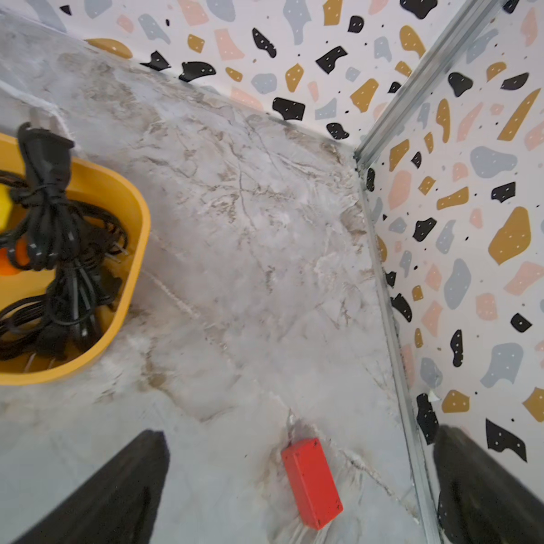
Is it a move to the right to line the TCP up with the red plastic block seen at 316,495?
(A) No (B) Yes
B
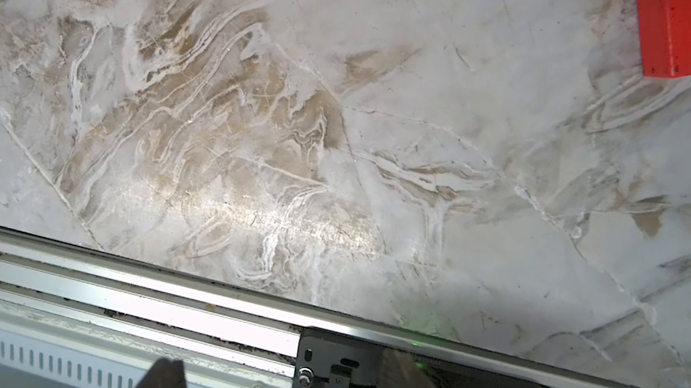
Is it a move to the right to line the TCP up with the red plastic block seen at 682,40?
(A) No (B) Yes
B
